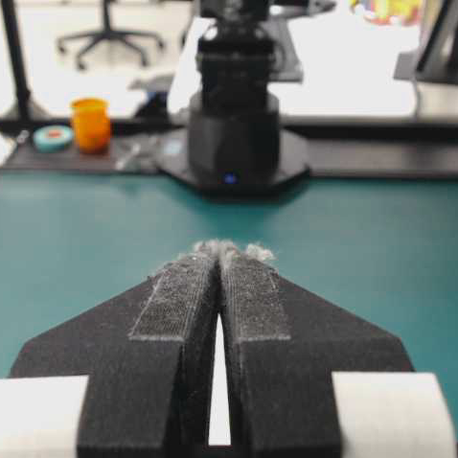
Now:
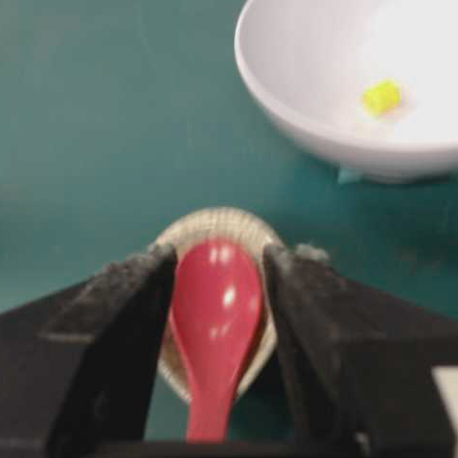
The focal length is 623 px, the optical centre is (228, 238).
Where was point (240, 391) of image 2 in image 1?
out of view
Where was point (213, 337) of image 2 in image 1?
out of view
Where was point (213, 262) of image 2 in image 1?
out of view
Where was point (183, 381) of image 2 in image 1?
out of view
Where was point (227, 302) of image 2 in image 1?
out of view
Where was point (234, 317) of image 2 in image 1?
out of view
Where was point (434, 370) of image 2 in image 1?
on the gripper
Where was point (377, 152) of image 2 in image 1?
out of view
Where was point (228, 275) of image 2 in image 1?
out of view
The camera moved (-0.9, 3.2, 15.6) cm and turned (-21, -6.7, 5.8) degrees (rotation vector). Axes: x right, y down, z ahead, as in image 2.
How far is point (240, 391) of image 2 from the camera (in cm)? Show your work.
Match in image 1: out of view, so can't triangulate
Depth by eye: about 22.8 cm
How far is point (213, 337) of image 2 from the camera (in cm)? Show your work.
Match in image 1: out of view, so can't triangulate
Depth by eye: about 24.4 cm
